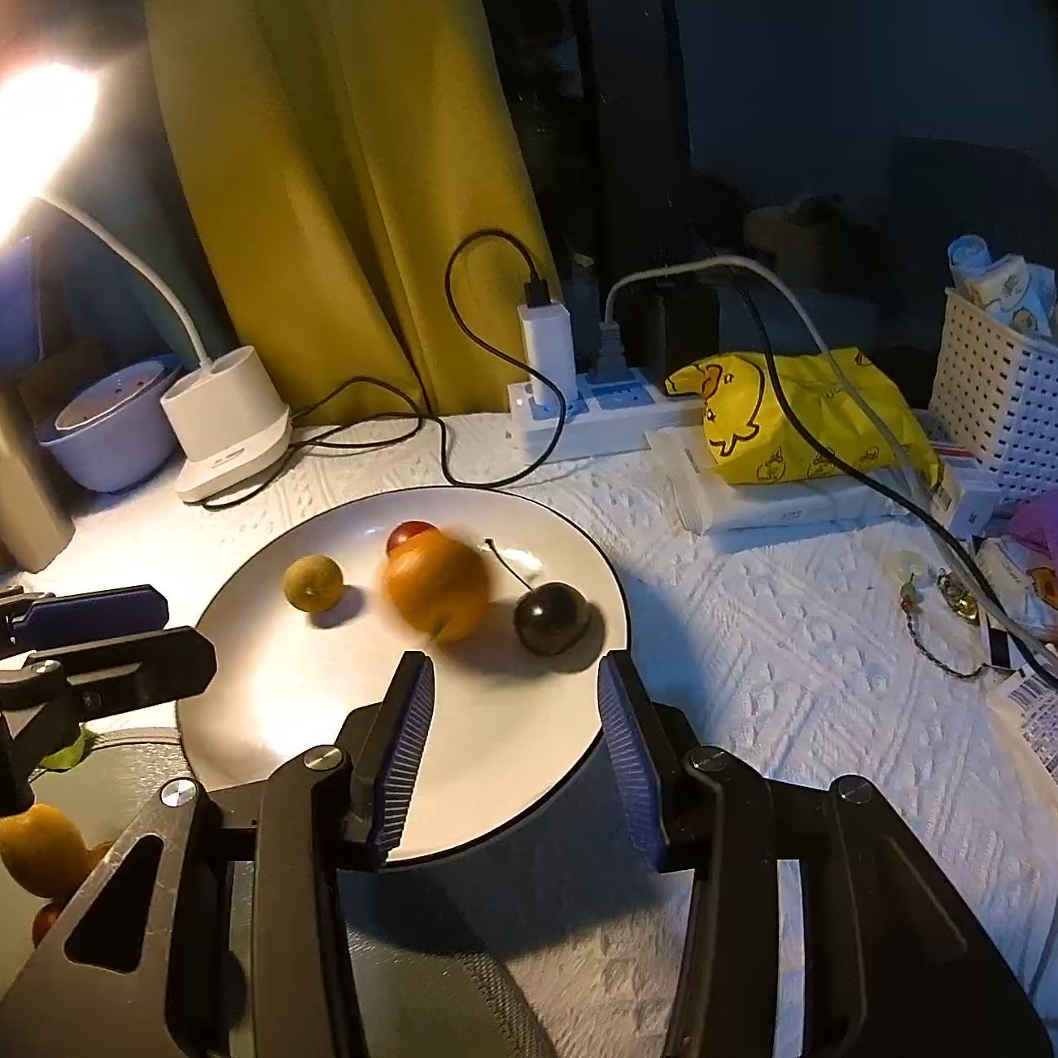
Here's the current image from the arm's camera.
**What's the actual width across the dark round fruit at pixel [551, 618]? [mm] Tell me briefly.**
Something like 28 millimetres.

